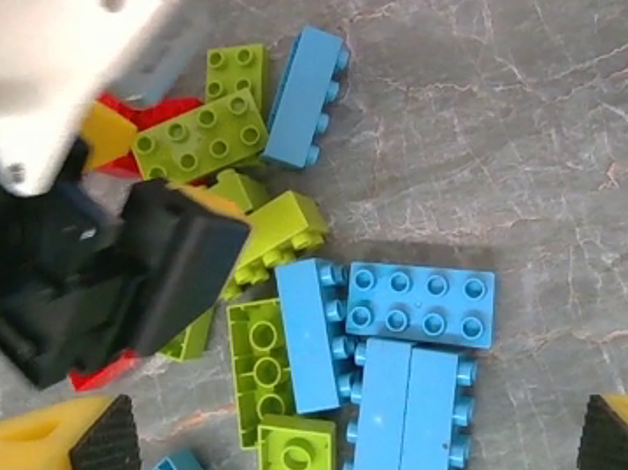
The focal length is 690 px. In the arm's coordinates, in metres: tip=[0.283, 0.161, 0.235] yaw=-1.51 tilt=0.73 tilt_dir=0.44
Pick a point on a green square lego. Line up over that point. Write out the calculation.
Green square lego: pixel (295, 446)
Going straight down, the gripper lands at: (513, 351)
Gap right in the picture: about -0.088 m
Gap up in the picture: about -0.039 m
Picture right, in the arm's axes = (cos(yaw), sin(yaw)) = (cos(-1.51), sin(-1.51)) = (0.061, -0.998)
Picture up, in the arm's axes = (-sin(yaw), cos(yaw)) = (0.998, 0.061)
Move = gap right * picture right + gap up * picture up = -0.088 * (0.061, -0.998) + (-0.039) * (0.998, 0.061) = (-0.044, 0.085) m
New position = tip + move = (0.283, 0.161) + (-0.044, 0.085) = (0.239, 0.246) m
Length of the move = sqrt((-0.044)^2 + 0.085^2) = 0.096 m
Lined up before the move (within 0.02 m)? 0.096 >= 0.02, so no
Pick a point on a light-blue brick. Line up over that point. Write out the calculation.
Light-blue brick: pixel (318, 58)
Going straight down, the gripper lands at: (513, 351)
Gap right in the picture: about -0.080 m
Gap up in the picture: about 0.132 m
Picture right, in the arm's axes = (cos(yaw), sin(yaw)) = (cos(-1.51), sin(-1.51)) = (0.061, -0.998)
Picture up, in the arm's axes = (-sin(yaw), cos(yaw)) = (0.998, 0.061)
Move = gap right * picture right + gap up * picture up = -0.080 * (0.061, -0.998) + 0.132 * (0.998, 0.061) = (0.127, 0.088) m
New position = tip + move = (0.283, 0.161) + (0.127, 0.088) = (0.410, 0.249) m
Length of the move = sqrt(0.127^2 + 0.088^2) = 0.155 m
Lined up before the move (within 0.02 m)? 0.155 >= 0.02, so no
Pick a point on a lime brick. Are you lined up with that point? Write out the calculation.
Lime brick: pixel (239, 67)
Going straight down, the gripper lands at: (513, 351)
Gap right in the picture: about -0.130 m
Gap up in the picture: about 0.140 m
Picture right, in the arm's axes = (cos(yaw), sin(yaw)) = (cos(-1.51), sin(-1.51)) = (0.061, -0.998)
Picture up, in the arm's axes = (-sin(yaw), cos(yaw)) = (0.998, 0.061)
Move = gap right * picture right + gap up * picture up = -0.130 * (0.061, -0.998) + 0.140 * (0.998, 0.061) = (0.132, 0.138) m
New position = tip + move = (0.283, 0.161) + (0.132, 0.138) = (0.415, 0.299) m
Length of the move = sqrt(0.132^2 + 0.138^2) = 0.191 m
Lined up (within 0.02 m)? 0.191 >= 0.02, so no
